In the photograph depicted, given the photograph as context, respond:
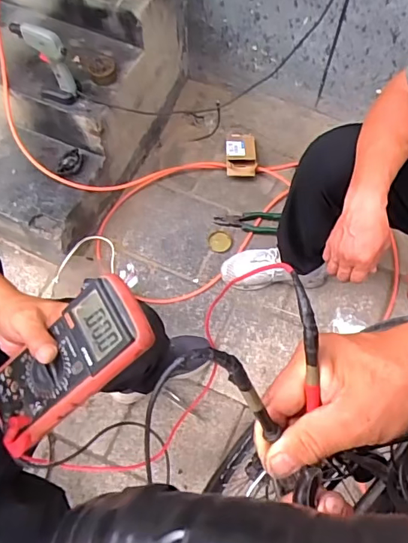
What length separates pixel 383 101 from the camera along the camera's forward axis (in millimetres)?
787

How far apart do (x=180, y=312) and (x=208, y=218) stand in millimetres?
296

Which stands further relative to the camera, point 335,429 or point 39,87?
point 39,87

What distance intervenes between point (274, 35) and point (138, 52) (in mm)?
374

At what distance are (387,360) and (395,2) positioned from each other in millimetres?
1075

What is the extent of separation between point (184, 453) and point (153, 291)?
409 mm

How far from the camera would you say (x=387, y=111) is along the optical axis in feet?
2.567

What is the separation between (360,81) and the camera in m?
1.283

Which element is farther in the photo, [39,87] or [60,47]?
[39,87]

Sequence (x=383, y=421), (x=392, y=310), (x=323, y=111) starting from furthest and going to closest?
(x=323, y=111) > (x=392, y=310) > (x=383, y=421)

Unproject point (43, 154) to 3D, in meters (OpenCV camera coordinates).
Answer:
(-0.400, -0.293, 1.201)

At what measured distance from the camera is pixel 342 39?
1.208m

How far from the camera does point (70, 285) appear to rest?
1.154 meters

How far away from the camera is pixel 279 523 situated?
0.344 ft

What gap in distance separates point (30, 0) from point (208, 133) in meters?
0.577

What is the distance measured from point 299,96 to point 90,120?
0.627 m

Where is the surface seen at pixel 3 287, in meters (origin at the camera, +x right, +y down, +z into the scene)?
(-0.218, 0.018, 0.522)

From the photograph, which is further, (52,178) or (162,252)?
(162,252)

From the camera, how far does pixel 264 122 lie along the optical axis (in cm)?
147.1

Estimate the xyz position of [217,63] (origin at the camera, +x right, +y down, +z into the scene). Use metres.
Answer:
(0.038, -0.603, 1.396)

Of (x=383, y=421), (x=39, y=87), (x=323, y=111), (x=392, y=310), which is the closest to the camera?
(x=383, y=421)

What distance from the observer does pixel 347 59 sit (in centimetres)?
124.4

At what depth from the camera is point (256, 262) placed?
1.229 meters
